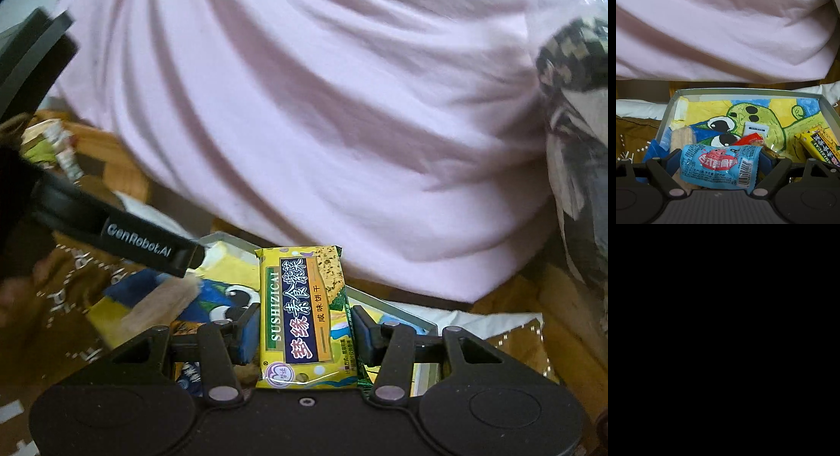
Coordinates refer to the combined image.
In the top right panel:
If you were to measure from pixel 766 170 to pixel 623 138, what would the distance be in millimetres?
250

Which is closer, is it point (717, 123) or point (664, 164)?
point (664, 164)

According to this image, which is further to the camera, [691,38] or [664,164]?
[691,38]

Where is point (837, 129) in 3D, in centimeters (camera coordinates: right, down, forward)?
(23.9, 3.6, 24.2)

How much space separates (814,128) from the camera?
18.4cm

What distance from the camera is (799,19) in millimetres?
308

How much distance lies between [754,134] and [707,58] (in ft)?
0.53

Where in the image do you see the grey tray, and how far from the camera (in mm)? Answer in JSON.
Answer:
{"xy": [828, 106], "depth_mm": 278}

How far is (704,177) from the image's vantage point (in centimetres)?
13.0

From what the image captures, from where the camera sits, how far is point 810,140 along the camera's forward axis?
0.17 metres

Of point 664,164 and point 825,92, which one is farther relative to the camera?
point 825,92

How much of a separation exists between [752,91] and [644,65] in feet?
0.75

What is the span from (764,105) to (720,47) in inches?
5.96

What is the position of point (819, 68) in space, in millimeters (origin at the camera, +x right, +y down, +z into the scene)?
(276, -131, 348)

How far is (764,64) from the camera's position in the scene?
0.946 feet

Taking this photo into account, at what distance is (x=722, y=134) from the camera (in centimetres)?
24.9

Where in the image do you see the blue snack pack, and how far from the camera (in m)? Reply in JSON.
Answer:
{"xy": [719, 165], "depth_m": 0.133}

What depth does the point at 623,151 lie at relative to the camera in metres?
0.20

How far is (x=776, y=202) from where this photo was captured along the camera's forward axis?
0.05 meters

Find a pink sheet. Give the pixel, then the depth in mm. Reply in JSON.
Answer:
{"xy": [697, 31], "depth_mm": 230}
